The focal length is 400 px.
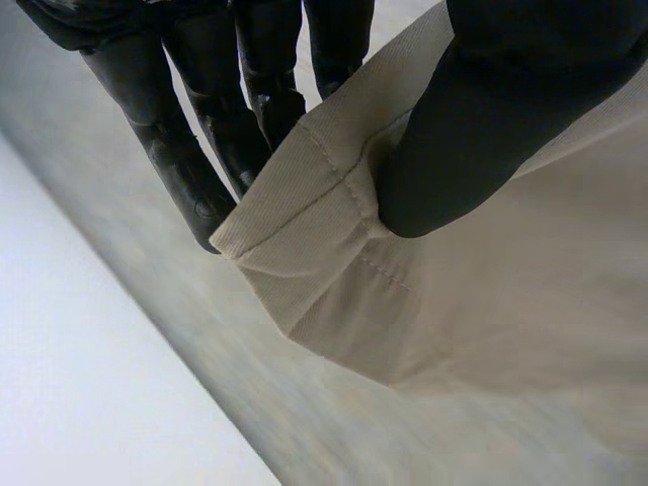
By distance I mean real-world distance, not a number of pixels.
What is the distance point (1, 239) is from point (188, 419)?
49.1 centimetres

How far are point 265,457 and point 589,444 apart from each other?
48.1 centimetres

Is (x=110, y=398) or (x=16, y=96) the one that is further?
(x=16, y=96)

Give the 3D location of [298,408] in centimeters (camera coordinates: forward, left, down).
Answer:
(65.3, 4.4, 26.8)

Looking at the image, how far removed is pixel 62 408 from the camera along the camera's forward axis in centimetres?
59.1

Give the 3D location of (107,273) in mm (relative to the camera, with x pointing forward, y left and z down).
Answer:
(812, 446, 57)

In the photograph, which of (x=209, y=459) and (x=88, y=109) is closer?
(x=209, y=459)

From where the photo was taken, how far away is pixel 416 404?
0.602 meters

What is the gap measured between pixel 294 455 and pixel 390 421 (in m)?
0.170

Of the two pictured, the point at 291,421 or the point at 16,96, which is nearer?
the point at 291,421

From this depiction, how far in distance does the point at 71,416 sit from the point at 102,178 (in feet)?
1.620

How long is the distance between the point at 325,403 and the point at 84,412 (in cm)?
37.1

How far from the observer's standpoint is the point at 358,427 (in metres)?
0.621

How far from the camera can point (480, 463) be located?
0.565 m

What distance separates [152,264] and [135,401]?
259 millimetres

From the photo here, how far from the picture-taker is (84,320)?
71.4 cm

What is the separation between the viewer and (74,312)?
0.716 metres

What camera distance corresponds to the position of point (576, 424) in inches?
21.24

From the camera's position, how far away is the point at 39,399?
584mm

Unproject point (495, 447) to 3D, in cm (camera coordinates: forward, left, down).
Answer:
(56.3, -24.4, 28.7)

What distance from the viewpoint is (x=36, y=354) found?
628 millimetres
